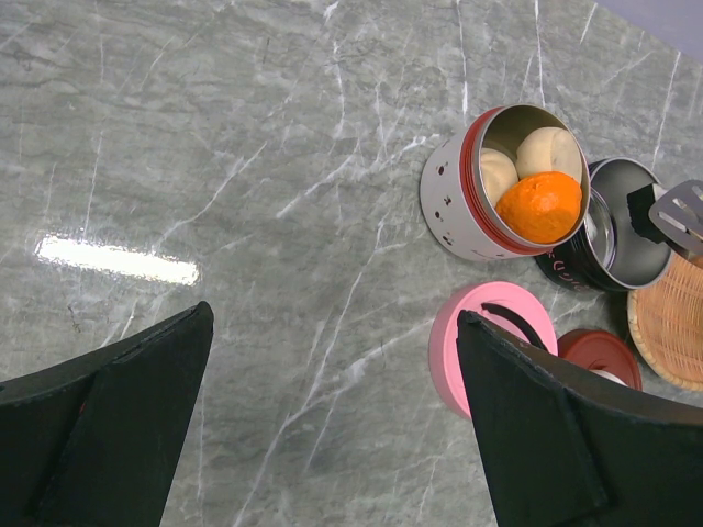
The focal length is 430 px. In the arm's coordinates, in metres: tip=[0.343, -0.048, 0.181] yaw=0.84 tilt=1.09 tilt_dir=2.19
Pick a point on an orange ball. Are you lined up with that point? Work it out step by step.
Orange ball: pixel (538, 208)
Going straight down, the gripper lands at: (247, 325)
Offset right in the picture ≈ 0.178 m
Offset up in the picture ≈ 0.084 m
Picture right, in the arm's axes = (cos(yaw), sin(yaw)) = (cos(0.84), sin(0.84)) = (0.667, 0.745)
Picture up, in the arm's axes = (-sin(yaw), cos(yaw)) = (-0.745, 0.667)
Move = offset right * picture right + offset up * picture up = 0.178 * (0.667, 0.745) + 0.084 * (-0.745, 0.667) = (0.056, 0.189) m
Goal = tip + move = (0.343, -0.048) + (0.056, 0.189) = (0.399, 0.141) m
Length of the move = sqrt(0.056^2 + 0.189^2) = 0.197 m
Lined up (within 0.02 m)? 0.197 >= 0.02, so no
